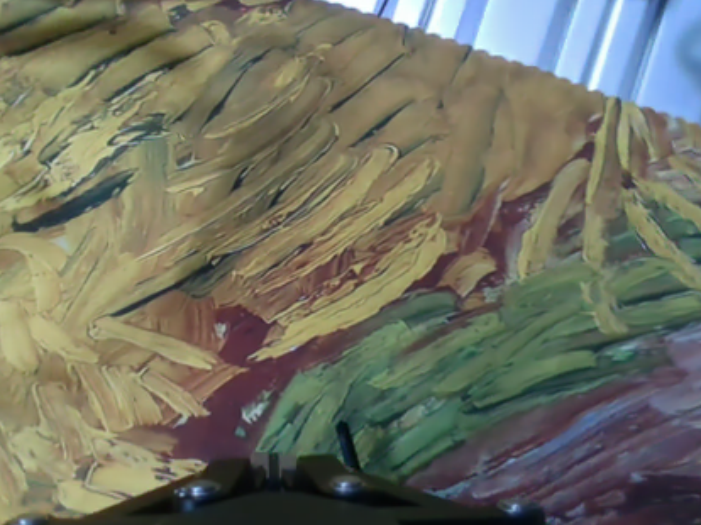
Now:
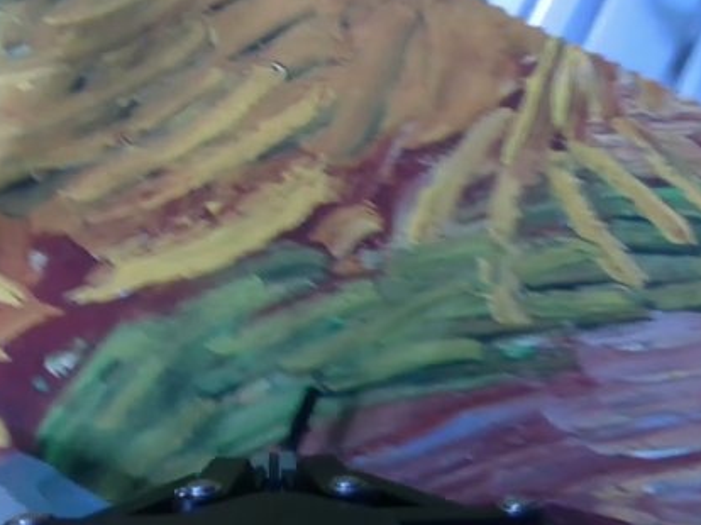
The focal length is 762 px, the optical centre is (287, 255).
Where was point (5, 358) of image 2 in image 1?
[206, 413]
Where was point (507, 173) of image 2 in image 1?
[590, 211]
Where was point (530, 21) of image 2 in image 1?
[590, 86]
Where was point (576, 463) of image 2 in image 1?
[681, 438]
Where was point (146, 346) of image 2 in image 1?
[318, 389]
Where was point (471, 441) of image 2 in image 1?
[595, 431]
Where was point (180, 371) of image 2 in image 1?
[350, 406]
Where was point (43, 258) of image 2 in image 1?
[225, 327]
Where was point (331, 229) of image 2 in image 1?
[455, 274]
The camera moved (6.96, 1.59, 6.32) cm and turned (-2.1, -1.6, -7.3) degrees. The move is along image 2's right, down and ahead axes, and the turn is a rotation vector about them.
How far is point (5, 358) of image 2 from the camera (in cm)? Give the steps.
In image 1: (206, 413)
Lens distortion: small
With the camera's turn undone = (206, 413) rotated by (2.1, 1.6, 7.3) degrees = (210, 374)
Disparity in x = 210 - 5 = 205 px
Pixels from centre = 210 - 287 = -77 px
Depth = (focal length * move right - pixels from centre * move ahead) / disparity = (762 * 6.96 - (-77) * 6.32) / 205 = (5303.52 - (-486.64)) / 205 = 5790.16 / 205 = 28.2 cm
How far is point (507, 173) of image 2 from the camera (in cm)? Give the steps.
In image 1: (590, 211)
Lens distortion: small
With the camera's turn undone = (590, 211) rotated by (2.1, 1.6, 7.3) degrees = (620, 223)
Disparity in x = 620 - 507 = 113 px
Pixels from centre = 620 - 287 = 333 px
Depth = (focal length * move right - pixels from centre * move ahead) / disparity = (762 * 6.96 - 333 * 6.32) / 113 = (5303.52 - 2104.56) / 113 = 3198.96 / 113 = 28.3 cm
